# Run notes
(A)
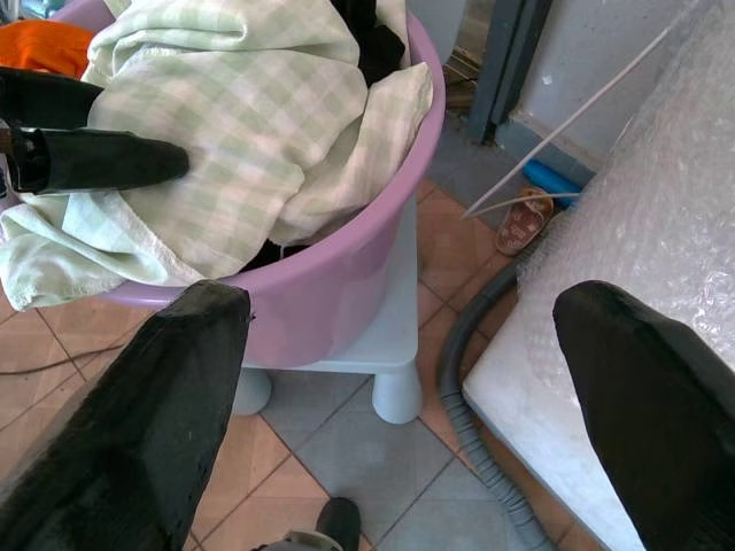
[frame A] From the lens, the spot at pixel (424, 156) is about 301 millimetres away.
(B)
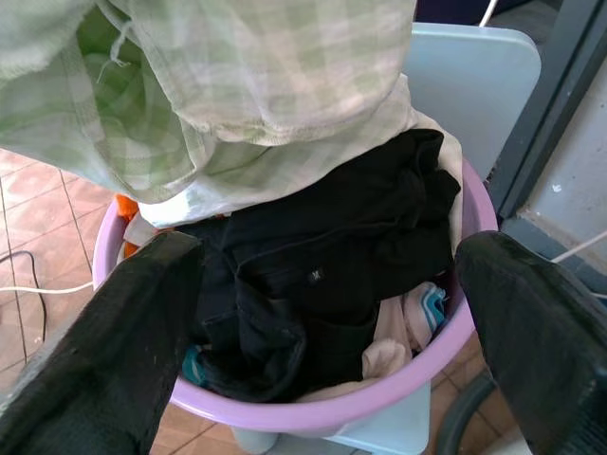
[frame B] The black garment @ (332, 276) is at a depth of 265 millimetres.
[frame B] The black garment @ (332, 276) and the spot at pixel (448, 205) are 118 millimetres apart.
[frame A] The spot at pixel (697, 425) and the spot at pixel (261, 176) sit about 243 millimetres from each other.
